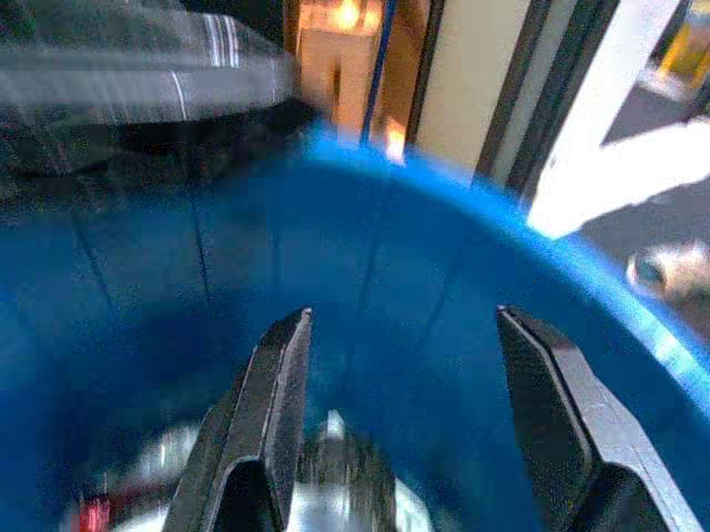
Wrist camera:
**Question:** Distance between the point at (597, 286) and the point at (515, 389) please
Give it in centimeters. Format: JSON
**Answer:** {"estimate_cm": 8.4}

**Question:** how much deeper in the frame is the point at (467, 21) than the point at (597, 286)
Give it in centimeters. Format: JSON
**Answer:** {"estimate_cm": 77.9}

**Question:** How far back from the lens is the point at (372, 300)? Give it in centimeters. Format: JSON
**Answer:** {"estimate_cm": 25.4}

**Question:** Under 10 centimetres from the camera, the point at (554, 398)? Format: JSON
**Answer:** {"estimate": true}

**Question:** Estimate the distance that separates the point at (554, 398) and the point at (379, 188). Give it in centimeters. Format: JSON
**Answer:** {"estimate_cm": 14.2}

**Question:** Say the depth of the point at (531, 173). Give it in centimeters. Format: JSON
**Answer:** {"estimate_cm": 102.2}

**Question:** Is the point at (379, 188) farther from the camera than the point at (515, 389), or is it the other way around? Format: JSON
**Answer:** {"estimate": "point at (379, 188)"}

**Question:** In the actual world, the point at (372, 300) is how far from the point at (467, 21)? Give it in centimeters. Format: JSON
**Answer:** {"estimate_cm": 89.5}

